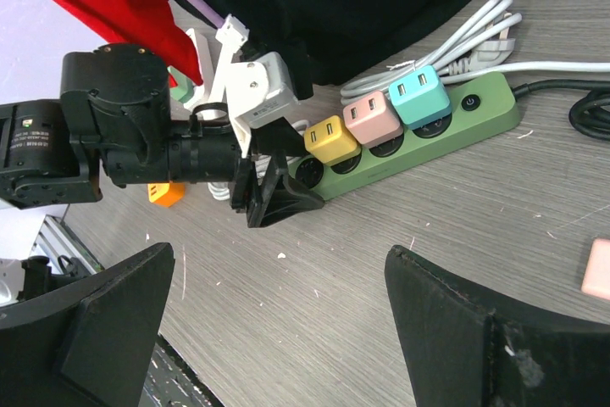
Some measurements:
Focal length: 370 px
[request] Estimate the straight-line distance from the gripper tips to the yellow plug near (331, 144). Give it in mm. A rough figure will do. Leave out the unit.
[reply] 216
